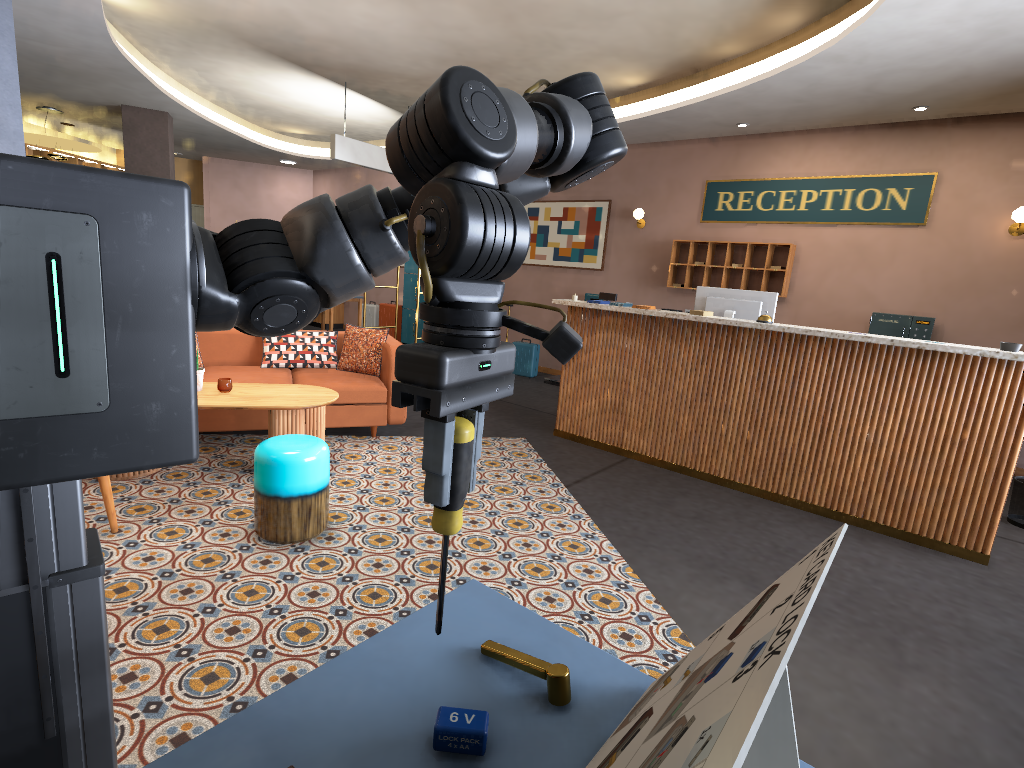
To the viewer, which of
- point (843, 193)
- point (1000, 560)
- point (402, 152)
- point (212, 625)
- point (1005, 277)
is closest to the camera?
point (402, 152)

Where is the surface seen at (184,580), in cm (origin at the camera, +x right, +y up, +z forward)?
(-129.8, -77.9, 212.9)

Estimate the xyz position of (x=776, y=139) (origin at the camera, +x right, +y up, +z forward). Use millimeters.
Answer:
(2636, 2437, 5355)

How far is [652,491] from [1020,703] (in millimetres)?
1876

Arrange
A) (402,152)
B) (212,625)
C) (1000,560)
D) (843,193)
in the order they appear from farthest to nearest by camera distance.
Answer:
(843,193), (1000,560), (212,625), (402,152)

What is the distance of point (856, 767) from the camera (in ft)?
5.064

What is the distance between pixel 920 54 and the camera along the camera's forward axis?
3.455 m

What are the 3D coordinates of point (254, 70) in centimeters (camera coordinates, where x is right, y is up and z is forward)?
(-278.1, 338.6, 580.2)

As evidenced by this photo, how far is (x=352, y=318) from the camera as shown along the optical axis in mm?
10007

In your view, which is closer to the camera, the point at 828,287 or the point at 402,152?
the point at 402,152

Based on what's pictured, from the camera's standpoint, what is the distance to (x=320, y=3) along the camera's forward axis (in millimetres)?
4133

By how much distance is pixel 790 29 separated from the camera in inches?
153.39

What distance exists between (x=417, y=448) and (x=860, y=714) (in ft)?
9.460

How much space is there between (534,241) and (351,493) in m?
5.058

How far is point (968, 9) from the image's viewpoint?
9.501 ft

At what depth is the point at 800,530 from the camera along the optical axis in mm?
3090

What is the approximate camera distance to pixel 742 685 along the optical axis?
1.039 feet

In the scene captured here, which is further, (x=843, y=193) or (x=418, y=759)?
(x=843, y=193)

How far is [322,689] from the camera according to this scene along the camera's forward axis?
585mm

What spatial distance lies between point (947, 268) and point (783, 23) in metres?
2.549

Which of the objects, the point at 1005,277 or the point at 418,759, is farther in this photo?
the point at 1005,277

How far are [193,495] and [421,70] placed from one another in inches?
179.43

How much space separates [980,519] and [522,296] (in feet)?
18.249
